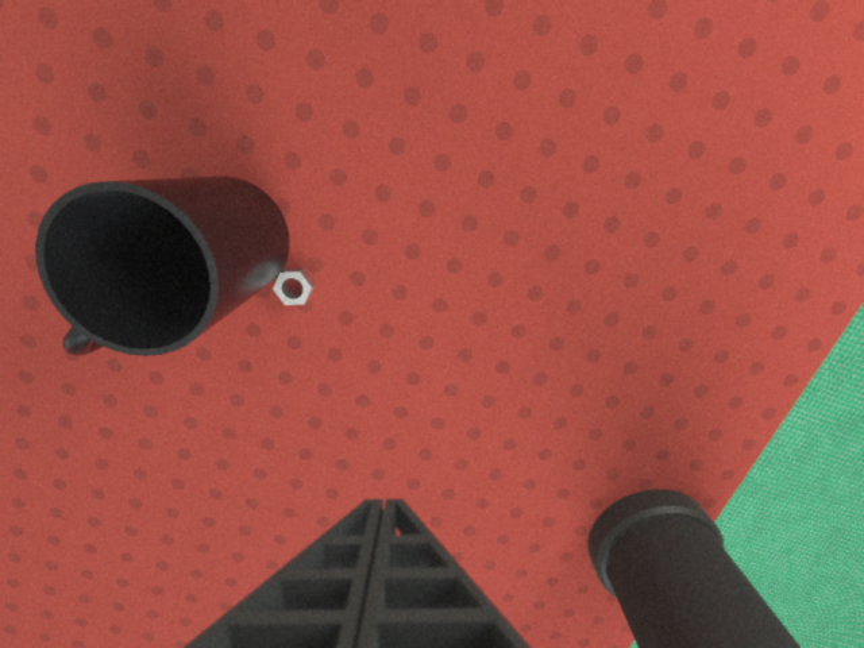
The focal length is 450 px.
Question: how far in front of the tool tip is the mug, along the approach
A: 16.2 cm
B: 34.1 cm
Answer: A: 16.2 cm

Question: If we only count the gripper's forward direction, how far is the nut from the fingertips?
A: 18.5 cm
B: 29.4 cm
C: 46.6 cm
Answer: A: 18.5 cm

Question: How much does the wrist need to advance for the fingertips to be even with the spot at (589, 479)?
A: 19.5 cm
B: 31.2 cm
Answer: A: 19.5 cm

